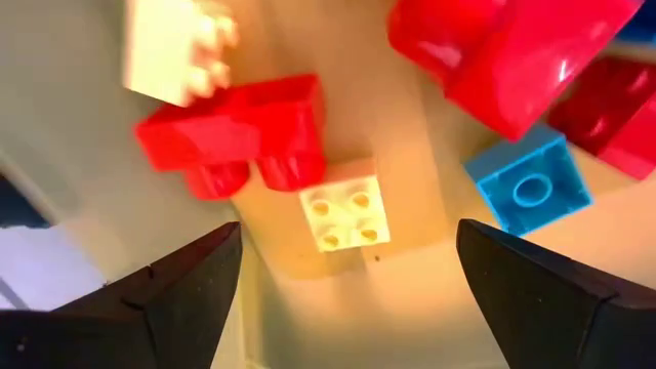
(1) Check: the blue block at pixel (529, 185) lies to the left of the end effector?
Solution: no
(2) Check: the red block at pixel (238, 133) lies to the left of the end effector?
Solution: yes
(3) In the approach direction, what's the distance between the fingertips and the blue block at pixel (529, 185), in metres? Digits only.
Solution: 0.021
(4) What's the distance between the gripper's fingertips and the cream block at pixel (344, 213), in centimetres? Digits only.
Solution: 3.1
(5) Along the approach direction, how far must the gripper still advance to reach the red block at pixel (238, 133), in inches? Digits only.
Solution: 0.6
